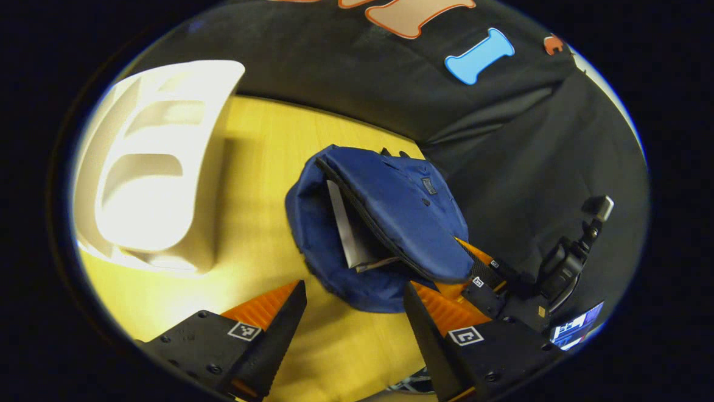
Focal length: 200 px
Say whether the book at pixel [349, 237] is located less than 43 cm from the camera that shot this.
Yes

At what distance from the camera does the surface at [480, 103] appear? Reply in plain English.
The surface at [480, 103] lies at roughly 46.6 cm from the camera.

distance camera the surface at [273, 141]
Reply in plain English.
Seen from the camera, the surface at [273, 141] lies at a depth of 34.6 cm.

Please report the distance between the lens and the surface at [358, 94]. Reply in plain English.
In camera coordinates, the surface at [358, 94] has a depth of 43.2 cm.

Estimate the distance from the camera to the surface at [433, 278]. Reply in plain English.
From the viewpoint of this photo, the surface at [433, 278] is 15.5 cm away.

